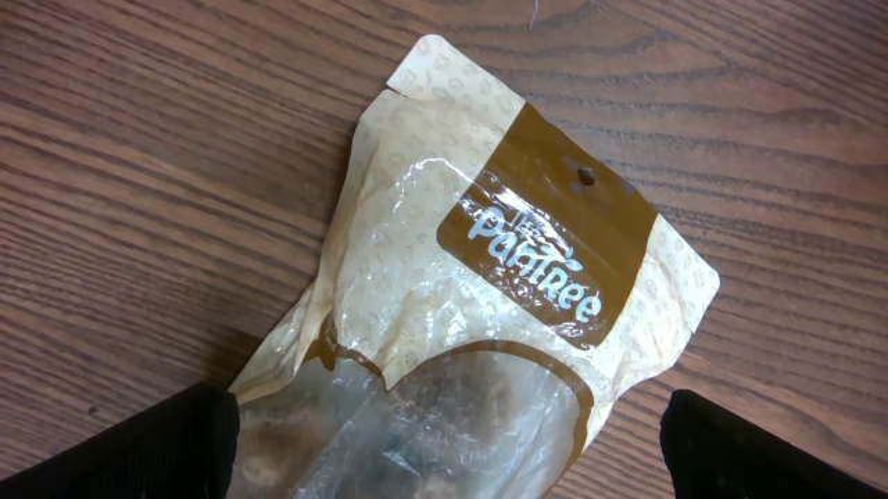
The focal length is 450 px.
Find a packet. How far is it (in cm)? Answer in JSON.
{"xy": [509, 293], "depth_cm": 15.2}
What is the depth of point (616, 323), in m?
0.16
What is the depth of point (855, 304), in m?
0.19
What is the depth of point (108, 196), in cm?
16.7
